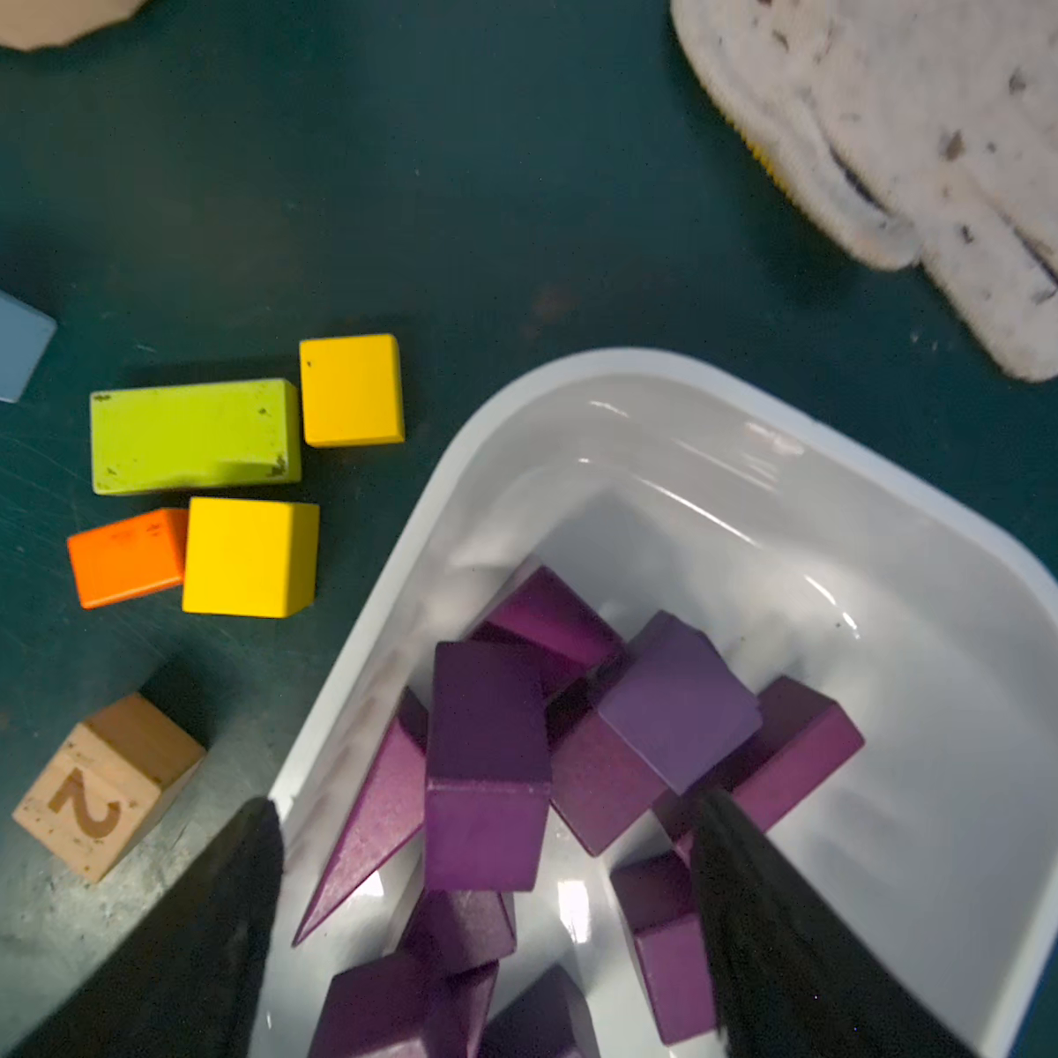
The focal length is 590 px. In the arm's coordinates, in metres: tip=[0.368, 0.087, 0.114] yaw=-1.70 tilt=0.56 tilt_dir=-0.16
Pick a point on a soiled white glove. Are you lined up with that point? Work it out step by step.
Soiled white glove: at (980, 163)
Spot straight below the gripper: (472, 743)
Offset right in the image ≈ 0.168 m
Offset up in the image ≈ 0.163 m
Image right, in the arm's axes = (cos(yaw), sin(yaw)) = (cos(-1.70), sin(-1.70)) = (-0.129, -0.992)
Image up, in the arm's axes = (-sin(yaw), cos(yaw)) = (0.992, -0.129)
Move = offset right × image right + offset up × image up = 0.168 × (-0.129, -0.992) + 0.163 × (0.992, -0.129) = (0.140, -0.188) m
Target = tip + move = (0.368, 0.087) + (0.140, -0.188) = (0.508, -0.101) m
Length of the move = √(0.140² + (-0.188)²) = 0.234 m
Lined up (within 0.02 m)? 0.234 ≥ 0.02, so no
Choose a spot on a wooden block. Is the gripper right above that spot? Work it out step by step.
Wooden block: at (108, 787)
Spot straight below the gripper: (472, 743)
Offset right in the image ≈ -0.100 m
Offset up in the image ≈ -0.017 m
Image right, in the arm's axes = (cos(yaw), sin(yaw)) = (cos(-1.70), sin(-1.70)) = (-0.129, -0.992)
Image up, in the arm's axes = (-sin(yaw), cos(yaw)) = (0.992, -0.129)
Move = offset right × image right + offset up × image up = -0.100 × (-0.129, -0.992) + (-0.017) × (0.992, -0.129) = (-0.004, 0.101) m
Target = tip + move = (0.368, 0.087) + (-0.004, 0.101) = (0.364, 0.188) m
Length of the move = √((-0.004)² + 0.101²) = 0.101 m
Lined up (within 0.02 m)? 0.101 ≥ 0.02, so no
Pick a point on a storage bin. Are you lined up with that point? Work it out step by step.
Storage bin: at (908, 639)
Spot straight below the gripper: (472, 743)
Offset right in the image ≈ 0.135 m
Offset up in the image ≈ 0.019 m
Image right, in the arm's axes = (cos(yaw), sin(yaw)) = (cos(-1.70), sin(-1.70)) = (-0.129, -0.992)
Image up, in the arm's axes = (-sin(yaw), cos(yaw)) = (0.992, -0.129)
Move = offset right × image right + offset up × image up = 0.135 × (-0.129, -0.992) + 0.019 × (0.992, -0.129) = (0.001, -0.136) m
Target = tip + move = (0.368, 0.087) + (0.001, -0.136) = (0.369, -0.049) m
Length of the move = √(0.001² + (-0.136)²) = 0.136 m
Lined up (within 0.02 m)? 0.136 ≥ 0.02, so no
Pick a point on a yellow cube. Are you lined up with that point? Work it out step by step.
Yellow cube: at (248, 555)
Spot straight below the gripper: (472, 743)
Offset right in the image ≈ -0.063 m
Offset up in the image ≈ 0.042 m
Image right, in the arm's axes = (cos(yaw), sin(yaw)) = (cos(-1.70), sin(-1.70)) = (-0.129, -0.992)
Image up, in the arm's axes = (-sin(yaw), cos(yaw)) = (0.992, -0.129)
Move = offset right × image right + offset up × image up = -0.063 × (-0.129, -0.992) + 0.042 × (0.992, -0.129) = (0.050, 0.057) m
Target = tip + move = (0.368, 0.087) + (0.050, 0.057) = (0.418, 0.144) m
Length of the move = √(0.050² + 0.057²) = 0.076 m
Lined up (within 0.02 m)? 0.076 ≥ 0.02, so no
